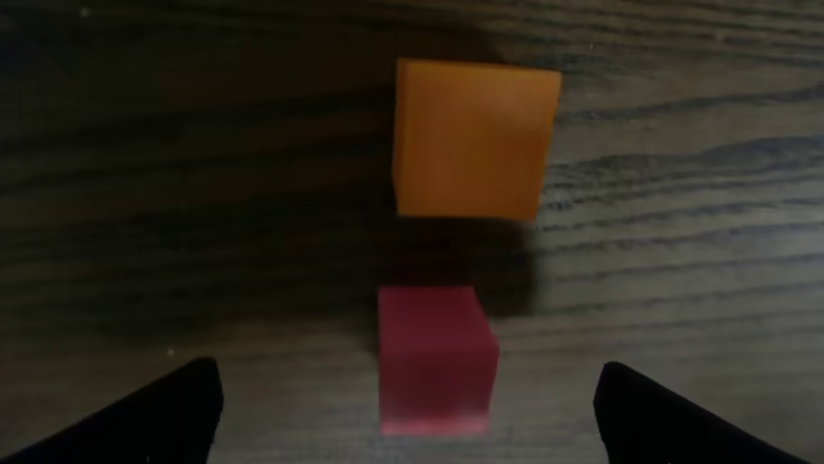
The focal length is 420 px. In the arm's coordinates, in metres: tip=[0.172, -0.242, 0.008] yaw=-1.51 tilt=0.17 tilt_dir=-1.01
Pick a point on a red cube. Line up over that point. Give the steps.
Red cube: at (437, 357)
Where the gripper would land: (403, 387)
Gap right in the image ≈ 0.007 m
Gap up in the image ≈ 0.012 m
Image right, in the arm's axes = (cos(yaw), sin(yaw)) = (cos(-1.51), sin(-1.51)) = (0.061, -0.998)
Image up, in the arm's axes = (-sin(yaw), cos(yaw)) = (0.998, 0.061)
Move = gap right × image right + gap up × image up = 0.007 × (0.061, -0.998) + 0.012 × (0.998, 0.061) = (0.012, -0.006) m
Target = tip + move = (0.172, -0.242) + (0.012, -0.006) = (0.184, -0.248) m
Length of the move = √(0.012² + (-0.006)²) = 0.013 m
Lined up to begin with (within 0.02 m)? 0.013 < 0.02, so yes
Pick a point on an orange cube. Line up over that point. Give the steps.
Orange cube: at (477, 138)
Where the gripper would land: (403, 387)
Gap right in the image ≈ 0.013 m
Gap up in the image ≈ 0.057 m
Image right, in the arm's axes = (cos(yaw), sin(yaw)) = (cos(-1.51), sin(-1.51)) = (0.061, -0.998)
Image up, in the arm's axes = (-sin(yaw), cos(yaw)) = (0.998, 0.061)
Move = gap right × image right + gap up × image up = 0.013 × (0.061, -0.998) + 0.057 × (0.998, 0.061) = (0.058, -0.009) m
Target = tip + move = (0.172, -0.242) + (0.058, -0.009) = (0.230, -0.251) m
Length of the move = √(0.058² + (-0.009)²) = 0.059 m
Lined up to begin with (within 0.02 m)? 0.059 ≥ 0.02, so no
